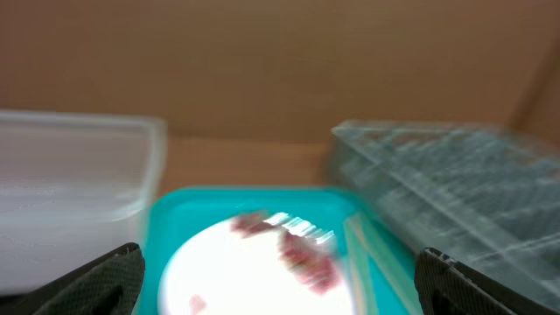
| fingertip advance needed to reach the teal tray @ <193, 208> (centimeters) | 24.5 |
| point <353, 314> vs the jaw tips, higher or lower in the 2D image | lower |
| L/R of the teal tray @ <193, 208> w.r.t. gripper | left |
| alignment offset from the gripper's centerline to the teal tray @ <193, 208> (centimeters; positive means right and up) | (-11.8, -15.9) |
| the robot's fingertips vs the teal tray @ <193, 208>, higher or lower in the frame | lower |
